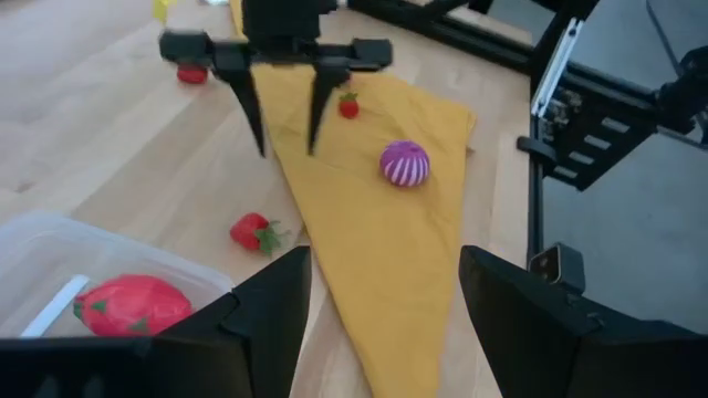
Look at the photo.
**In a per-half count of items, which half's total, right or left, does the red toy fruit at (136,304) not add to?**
right

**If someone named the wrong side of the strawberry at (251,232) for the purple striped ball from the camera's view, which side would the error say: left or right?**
left

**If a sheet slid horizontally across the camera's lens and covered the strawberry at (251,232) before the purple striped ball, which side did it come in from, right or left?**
left

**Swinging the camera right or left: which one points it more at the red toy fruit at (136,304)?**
left

